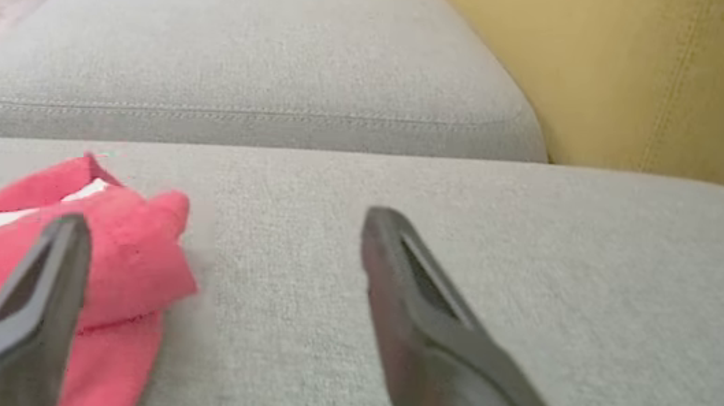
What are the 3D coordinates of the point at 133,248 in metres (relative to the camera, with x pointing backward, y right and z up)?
(-0.215, -0.075, -0.015)

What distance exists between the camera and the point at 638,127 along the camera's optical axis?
60.4 cm

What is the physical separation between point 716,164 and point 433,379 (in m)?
0.573

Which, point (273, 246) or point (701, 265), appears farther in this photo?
point (701, 265)

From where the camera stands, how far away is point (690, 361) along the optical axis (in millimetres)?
292

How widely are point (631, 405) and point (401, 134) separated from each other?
0.355m

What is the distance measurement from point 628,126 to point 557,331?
0.365m

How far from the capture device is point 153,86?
0.569 meters

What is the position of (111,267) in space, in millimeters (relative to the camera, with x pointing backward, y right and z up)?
(-210, -81, -21)

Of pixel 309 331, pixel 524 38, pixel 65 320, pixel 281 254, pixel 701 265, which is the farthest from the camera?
pixel 524 38

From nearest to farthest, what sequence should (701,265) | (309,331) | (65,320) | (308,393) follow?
(65,320)
(308,393)
(309,331)
(701,265)

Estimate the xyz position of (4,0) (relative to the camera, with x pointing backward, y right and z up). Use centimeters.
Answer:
(-196.0, -113.0, 65.1)

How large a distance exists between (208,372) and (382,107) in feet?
1.286

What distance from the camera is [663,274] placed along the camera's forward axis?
34.8cm

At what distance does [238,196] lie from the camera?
1.158 ft

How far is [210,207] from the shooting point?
1.102ft

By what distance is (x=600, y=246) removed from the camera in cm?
36.2

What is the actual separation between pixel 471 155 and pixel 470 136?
16 mm

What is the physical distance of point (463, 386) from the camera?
78 mm

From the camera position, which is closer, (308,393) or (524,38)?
(308,393)

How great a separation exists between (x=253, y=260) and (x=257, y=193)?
0.230 feet

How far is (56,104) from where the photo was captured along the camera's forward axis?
54.6 centimetres

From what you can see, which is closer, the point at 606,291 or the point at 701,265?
the point at 606,291
